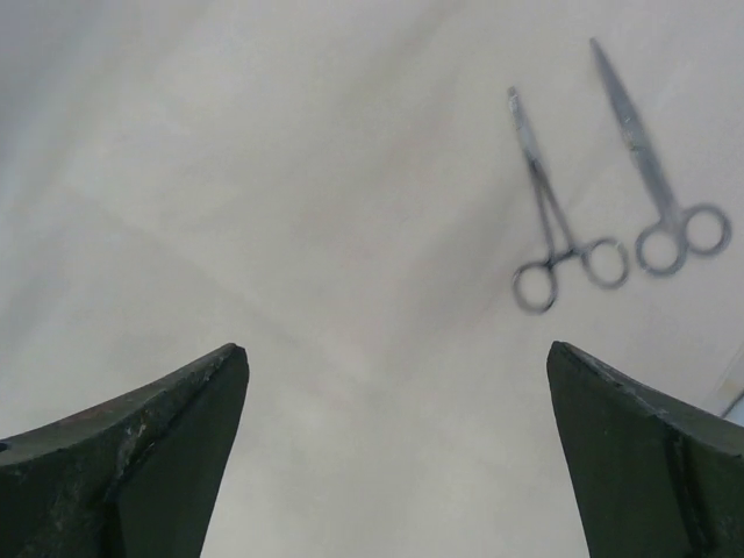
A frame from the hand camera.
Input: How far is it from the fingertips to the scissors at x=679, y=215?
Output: approx 20.9 centimetres
